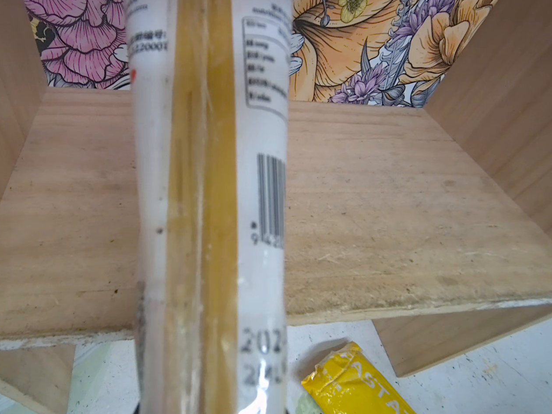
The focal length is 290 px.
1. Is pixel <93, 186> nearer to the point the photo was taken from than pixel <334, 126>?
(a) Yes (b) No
a
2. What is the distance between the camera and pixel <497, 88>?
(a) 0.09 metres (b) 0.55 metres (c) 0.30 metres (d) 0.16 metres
c
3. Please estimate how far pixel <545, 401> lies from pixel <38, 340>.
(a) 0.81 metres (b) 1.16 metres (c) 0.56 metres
c
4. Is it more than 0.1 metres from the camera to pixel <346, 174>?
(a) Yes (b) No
a
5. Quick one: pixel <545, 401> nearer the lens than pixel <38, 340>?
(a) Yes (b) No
b
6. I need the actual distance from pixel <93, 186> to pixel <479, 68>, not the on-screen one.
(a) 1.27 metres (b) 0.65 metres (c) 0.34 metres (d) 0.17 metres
c
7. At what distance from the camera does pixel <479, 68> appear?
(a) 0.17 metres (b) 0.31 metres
b
